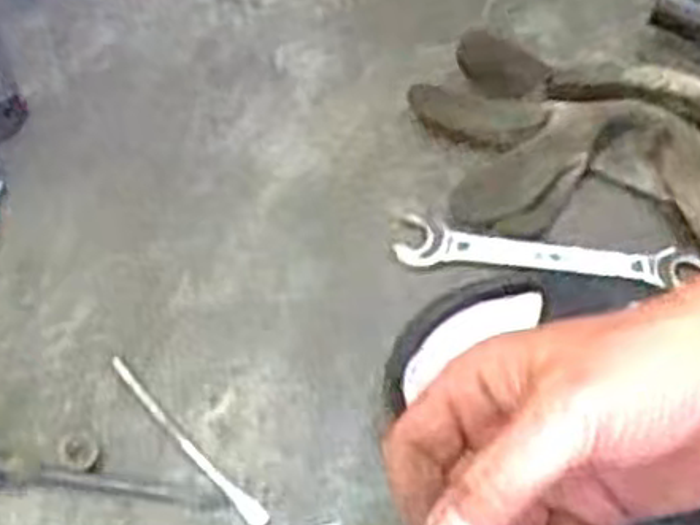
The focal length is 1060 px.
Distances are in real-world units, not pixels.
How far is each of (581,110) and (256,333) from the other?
0.20 metres

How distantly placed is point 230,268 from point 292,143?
84 mm

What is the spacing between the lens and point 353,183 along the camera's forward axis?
22.18 inches

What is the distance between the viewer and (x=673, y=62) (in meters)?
0.58

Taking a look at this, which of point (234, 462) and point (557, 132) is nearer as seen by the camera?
point (234, 462)

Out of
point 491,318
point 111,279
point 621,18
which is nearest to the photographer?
point 491,318

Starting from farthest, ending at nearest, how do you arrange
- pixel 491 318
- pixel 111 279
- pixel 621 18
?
pixel 621 18 → pixel 111 279 → pixel 491 318

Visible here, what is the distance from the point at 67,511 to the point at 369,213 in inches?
8.19

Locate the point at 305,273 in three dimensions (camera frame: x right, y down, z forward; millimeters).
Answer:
(-22, 6, 533)

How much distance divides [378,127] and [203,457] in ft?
0.68

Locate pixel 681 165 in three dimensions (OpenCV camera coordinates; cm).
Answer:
(16.8, -4.9, 55.1)

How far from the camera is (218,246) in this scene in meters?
0.54

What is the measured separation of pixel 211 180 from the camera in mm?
559

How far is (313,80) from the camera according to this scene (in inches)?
23.35

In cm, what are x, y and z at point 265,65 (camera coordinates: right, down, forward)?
(-4.7, -11.1, 59.3)

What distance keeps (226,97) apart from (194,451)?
0.20 metres

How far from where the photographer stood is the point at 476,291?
497 millimetres

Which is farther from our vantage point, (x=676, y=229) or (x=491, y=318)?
(x=676, y=229)

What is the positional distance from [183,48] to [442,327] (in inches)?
9.27

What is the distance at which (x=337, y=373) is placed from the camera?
50.4 cm

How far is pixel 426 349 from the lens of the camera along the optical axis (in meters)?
0.48

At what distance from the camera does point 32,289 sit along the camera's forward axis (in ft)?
1.70

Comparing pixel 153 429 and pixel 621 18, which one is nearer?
pixel 153 429
